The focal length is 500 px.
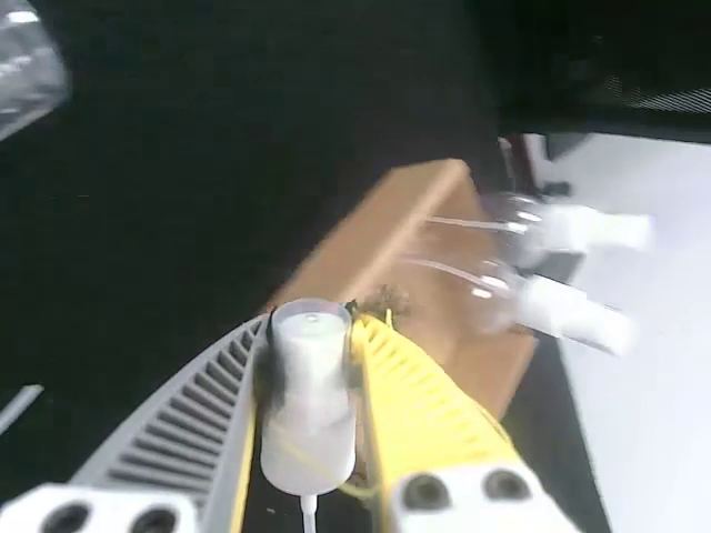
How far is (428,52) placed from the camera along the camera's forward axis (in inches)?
13.37

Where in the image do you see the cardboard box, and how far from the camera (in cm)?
(389,245), 24.5 cm

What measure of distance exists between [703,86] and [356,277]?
1.409ft

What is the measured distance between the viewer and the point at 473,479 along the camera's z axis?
7.8cm

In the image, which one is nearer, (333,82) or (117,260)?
(117,260)

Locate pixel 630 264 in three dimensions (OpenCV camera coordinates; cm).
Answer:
(71.3, 1.5, 126.3)

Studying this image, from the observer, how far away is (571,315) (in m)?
0.213

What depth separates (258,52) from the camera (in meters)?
0.248

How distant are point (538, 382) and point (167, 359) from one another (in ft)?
1.157

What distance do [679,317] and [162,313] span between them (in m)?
1.143

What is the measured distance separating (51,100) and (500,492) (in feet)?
0.630

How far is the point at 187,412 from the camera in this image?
94mm

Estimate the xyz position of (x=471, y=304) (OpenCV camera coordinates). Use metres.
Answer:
(0.064, 0.023, 0.255)

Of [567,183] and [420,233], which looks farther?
[567,183]

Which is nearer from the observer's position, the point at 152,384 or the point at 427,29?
the point at 152,384

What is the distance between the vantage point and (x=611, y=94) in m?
0.534

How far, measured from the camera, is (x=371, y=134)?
11.94 inches

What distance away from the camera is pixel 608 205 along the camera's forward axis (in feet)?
4.987
